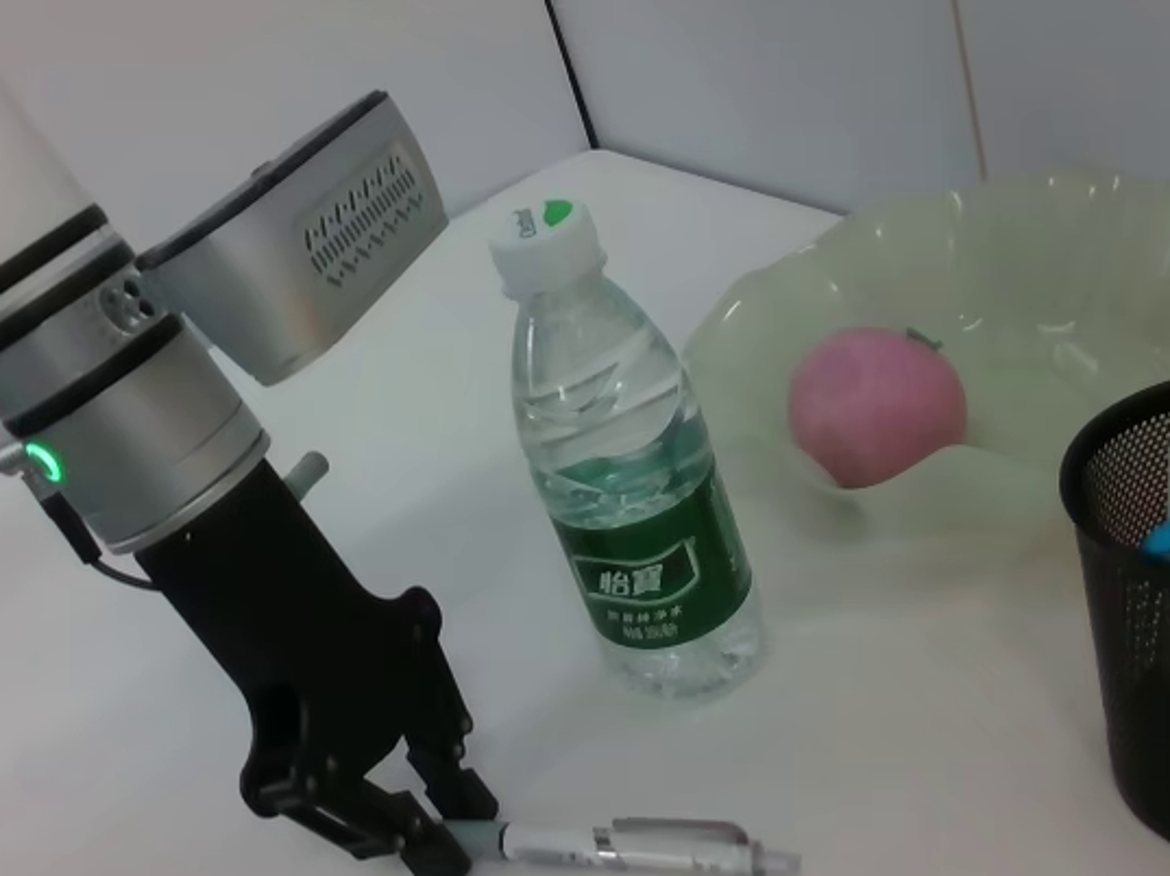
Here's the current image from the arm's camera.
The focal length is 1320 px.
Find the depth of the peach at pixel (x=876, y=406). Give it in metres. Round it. 0.49 m.
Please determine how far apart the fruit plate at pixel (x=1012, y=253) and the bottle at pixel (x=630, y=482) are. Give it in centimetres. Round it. 26 cm.
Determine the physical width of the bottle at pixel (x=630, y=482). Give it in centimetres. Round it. 6 cm.
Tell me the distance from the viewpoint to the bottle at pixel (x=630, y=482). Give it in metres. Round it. 0.41 m.
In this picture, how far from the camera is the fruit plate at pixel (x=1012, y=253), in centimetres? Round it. 57 cm.
